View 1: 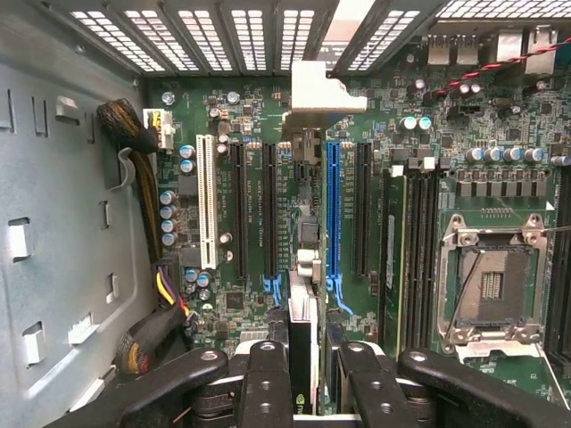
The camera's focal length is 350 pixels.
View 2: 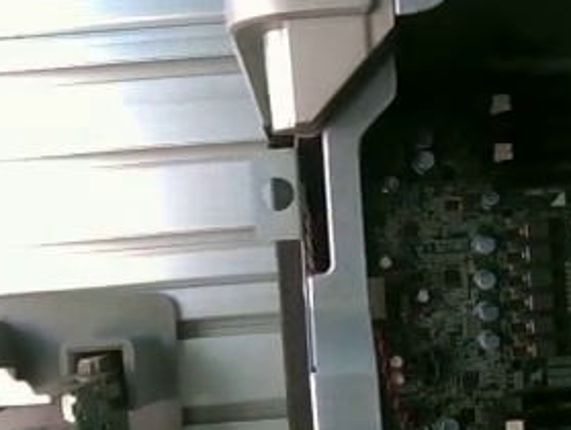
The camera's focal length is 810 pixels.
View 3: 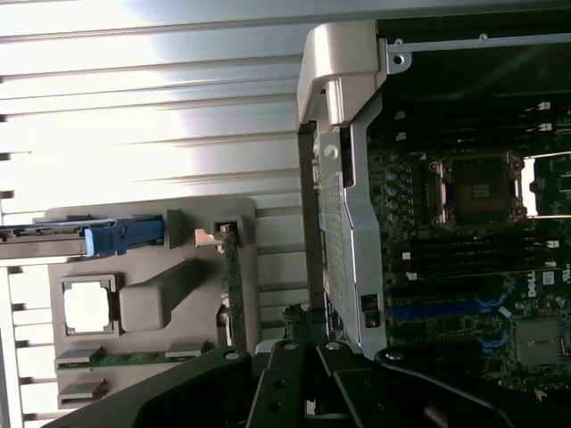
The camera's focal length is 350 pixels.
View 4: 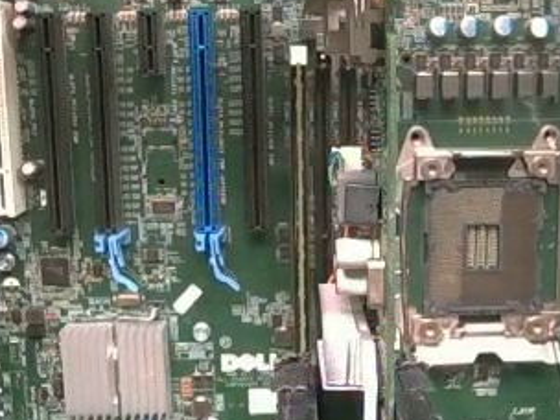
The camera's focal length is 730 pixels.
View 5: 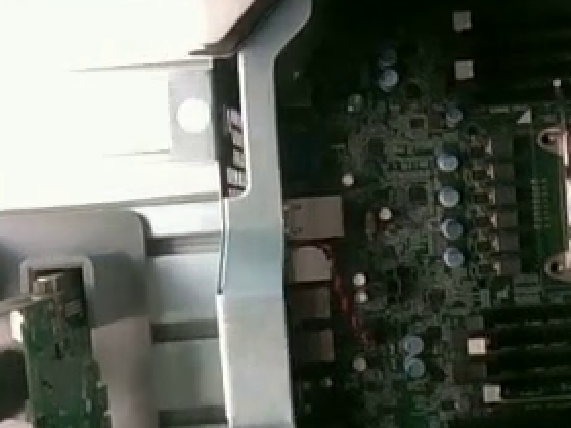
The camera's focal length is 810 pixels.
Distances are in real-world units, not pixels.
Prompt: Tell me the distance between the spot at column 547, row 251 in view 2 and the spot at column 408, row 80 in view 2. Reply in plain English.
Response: Somewhere around 9.3cm.

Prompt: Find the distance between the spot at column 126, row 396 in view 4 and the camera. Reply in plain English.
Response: 31.4cm from the camera.

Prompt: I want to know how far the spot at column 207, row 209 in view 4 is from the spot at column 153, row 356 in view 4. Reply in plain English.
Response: My estimate is 6.7cm.

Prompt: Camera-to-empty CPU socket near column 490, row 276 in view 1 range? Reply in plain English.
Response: The camera is 24.6cm from the empty CPU socket near column 490, row 276 in view 1.

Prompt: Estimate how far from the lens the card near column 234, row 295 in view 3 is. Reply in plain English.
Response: I'd estimate 30.4cm.

